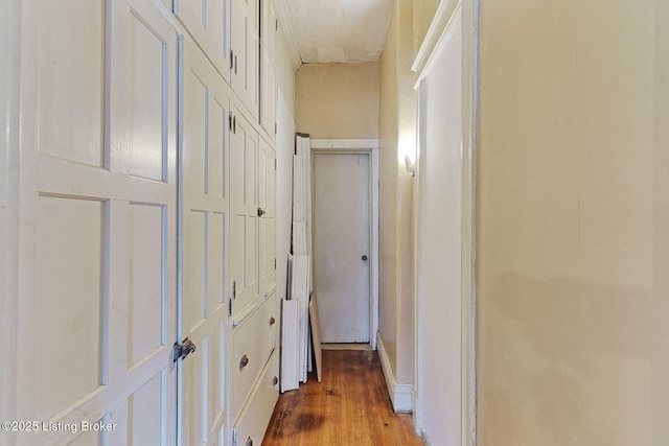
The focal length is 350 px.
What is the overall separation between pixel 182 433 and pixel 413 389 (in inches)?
66.6

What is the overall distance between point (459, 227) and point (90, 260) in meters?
1.20

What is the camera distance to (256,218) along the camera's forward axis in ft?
6.77

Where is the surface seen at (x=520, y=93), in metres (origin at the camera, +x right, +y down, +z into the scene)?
(0.46, -0.32, 0.87)

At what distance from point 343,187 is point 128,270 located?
10.3 ft

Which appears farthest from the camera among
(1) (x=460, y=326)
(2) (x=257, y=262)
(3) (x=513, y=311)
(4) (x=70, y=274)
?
(2) (x=257, y=262)

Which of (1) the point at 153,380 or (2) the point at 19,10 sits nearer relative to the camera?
(2) the point at 19,10

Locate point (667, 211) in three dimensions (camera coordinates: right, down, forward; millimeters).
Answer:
(457, -16, 479)

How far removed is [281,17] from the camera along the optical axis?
105 inches

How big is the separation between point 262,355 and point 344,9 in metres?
2.57

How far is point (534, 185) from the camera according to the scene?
802mm

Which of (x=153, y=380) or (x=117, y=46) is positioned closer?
(x=117, y=46)

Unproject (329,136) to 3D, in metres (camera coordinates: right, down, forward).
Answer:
(-0.05, -0.89, 3.59)

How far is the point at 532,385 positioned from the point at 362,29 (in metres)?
2.97

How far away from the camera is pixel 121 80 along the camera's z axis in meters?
0.75

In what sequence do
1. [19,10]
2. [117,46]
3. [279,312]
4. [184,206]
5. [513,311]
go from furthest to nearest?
1. [279,312]
2. [184,206]
3. [513,311]
4. [117,46]
5. [19,10]

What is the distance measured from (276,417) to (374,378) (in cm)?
95

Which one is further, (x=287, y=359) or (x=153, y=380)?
(x=287, y=359)

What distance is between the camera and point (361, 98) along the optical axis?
3580 mm

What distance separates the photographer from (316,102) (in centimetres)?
359

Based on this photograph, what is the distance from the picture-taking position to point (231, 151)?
5.22ft

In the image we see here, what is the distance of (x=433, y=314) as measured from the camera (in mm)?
1824

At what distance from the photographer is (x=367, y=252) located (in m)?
3.81
